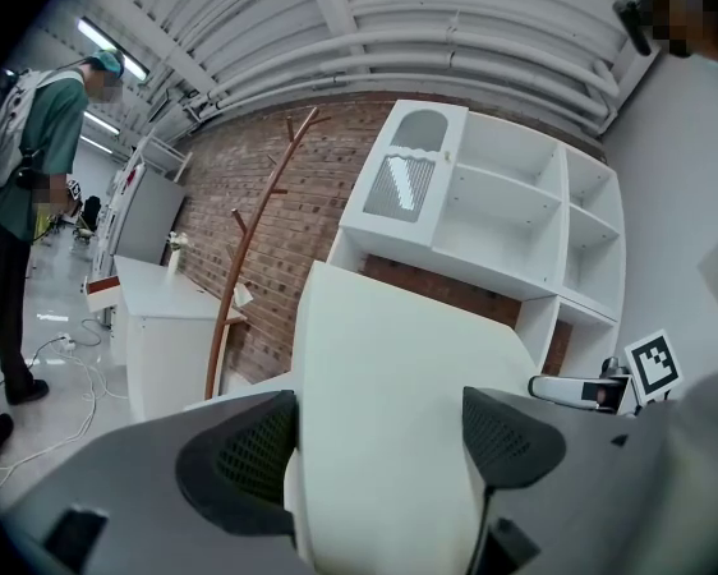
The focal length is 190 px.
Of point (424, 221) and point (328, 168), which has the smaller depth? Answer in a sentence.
Point (424, 221) is nearer.
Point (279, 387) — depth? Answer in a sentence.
The depth is 0.482 m.
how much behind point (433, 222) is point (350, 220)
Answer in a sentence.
Point (350, 220) is 0.086 m farther back.
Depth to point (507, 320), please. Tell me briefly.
About 0.680 m.
